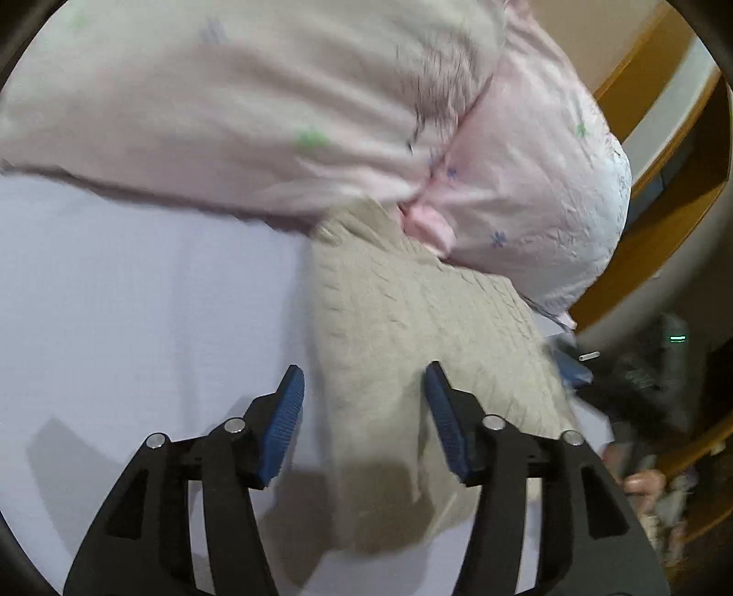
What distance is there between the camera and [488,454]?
6.8 centimetres

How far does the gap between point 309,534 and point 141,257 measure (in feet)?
0.60

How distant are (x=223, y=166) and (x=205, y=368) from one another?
0.431 ft

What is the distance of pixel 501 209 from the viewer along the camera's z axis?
0.26 meters

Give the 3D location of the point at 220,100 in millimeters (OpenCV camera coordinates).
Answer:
(-90, -127, 125)

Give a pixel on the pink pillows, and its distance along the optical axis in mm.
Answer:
[320,114], 161 mm

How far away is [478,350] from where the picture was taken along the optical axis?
16.9 centimetres

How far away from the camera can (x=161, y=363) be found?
4.58 inches

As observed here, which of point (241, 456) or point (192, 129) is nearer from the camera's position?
point (241, 456)

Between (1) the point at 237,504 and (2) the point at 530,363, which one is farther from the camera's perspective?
(2) the point at 530,363

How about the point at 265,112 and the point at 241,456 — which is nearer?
the point at 241,456

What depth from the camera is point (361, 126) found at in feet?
0.59

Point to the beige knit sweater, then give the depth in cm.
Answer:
(412,348), 14.3 cm

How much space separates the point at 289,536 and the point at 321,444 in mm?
54

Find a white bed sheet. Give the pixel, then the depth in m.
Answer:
(137,298), 0.123 m

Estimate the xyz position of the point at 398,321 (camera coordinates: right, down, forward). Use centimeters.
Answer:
(1.8, 1.0, 15.1)

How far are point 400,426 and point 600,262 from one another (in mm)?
455

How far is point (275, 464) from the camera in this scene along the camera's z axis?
0.243 feet

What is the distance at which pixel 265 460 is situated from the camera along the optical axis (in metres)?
0.07

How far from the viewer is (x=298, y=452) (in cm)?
12.5
